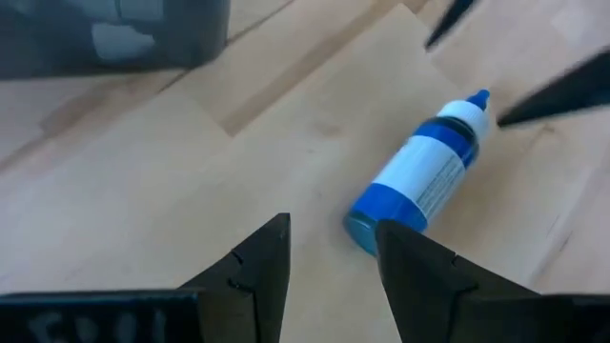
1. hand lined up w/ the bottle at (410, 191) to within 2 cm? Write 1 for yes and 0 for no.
0
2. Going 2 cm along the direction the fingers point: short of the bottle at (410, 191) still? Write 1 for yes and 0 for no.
1
